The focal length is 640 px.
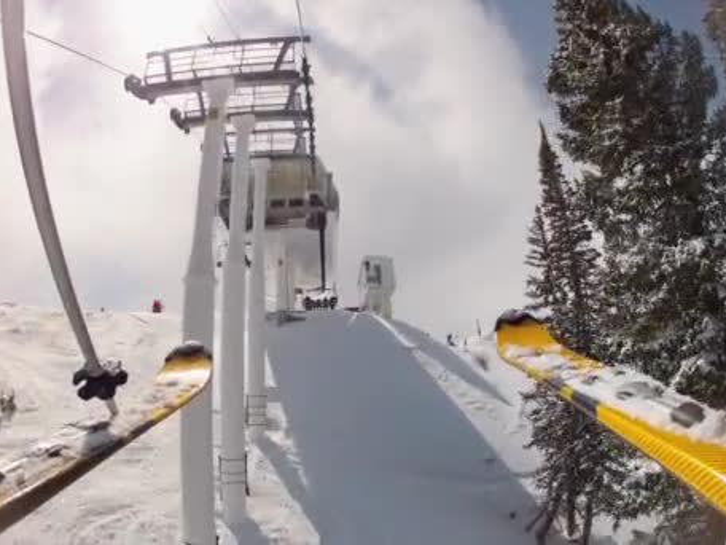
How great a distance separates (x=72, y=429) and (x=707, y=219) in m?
10.8

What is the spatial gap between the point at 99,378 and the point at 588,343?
16.9 metres

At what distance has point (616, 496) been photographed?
1504 centimetres

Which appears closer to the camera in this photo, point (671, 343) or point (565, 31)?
point (671, 343)

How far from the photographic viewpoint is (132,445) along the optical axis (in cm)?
1923

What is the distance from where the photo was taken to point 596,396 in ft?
13.1

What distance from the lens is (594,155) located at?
41.9 ft

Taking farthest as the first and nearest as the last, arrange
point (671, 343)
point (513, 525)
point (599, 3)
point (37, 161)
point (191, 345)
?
point (513, 525), point (599, 3), point (671, 343), point (191, 345), point (37, 161)

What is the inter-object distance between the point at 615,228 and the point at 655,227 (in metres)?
0.88

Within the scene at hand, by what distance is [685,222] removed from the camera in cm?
1128

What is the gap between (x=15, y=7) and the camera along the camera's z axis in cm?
247

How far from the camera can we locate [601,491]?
16.1 meters

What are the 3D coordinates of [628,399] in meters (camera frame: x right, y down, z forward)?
(1.53, 0.73, 3.81)

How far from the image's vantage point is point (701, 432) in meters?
3.13

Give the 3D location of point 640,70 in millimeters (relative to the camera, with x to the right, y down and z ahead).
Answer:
(5140, -3744, 12246)

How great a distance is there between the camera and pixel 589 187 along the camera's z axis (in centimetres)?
1313

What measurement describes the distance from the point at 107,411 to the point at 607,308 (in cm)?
1131

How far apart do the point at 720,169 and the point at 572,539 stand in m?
11.2

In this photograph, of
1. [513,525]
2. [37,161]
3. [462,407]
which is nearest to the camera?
[37,161]

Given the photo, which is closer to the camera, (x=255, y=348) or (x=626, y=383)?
(x=626, y=383)

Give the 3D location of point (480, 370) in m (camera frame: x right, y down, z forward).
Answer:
(5.54, 4.67, 30.88)

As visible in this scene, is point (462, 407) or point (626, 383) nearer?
point (626, 383)

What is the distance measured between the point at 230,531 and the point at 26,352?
1779 centimetres
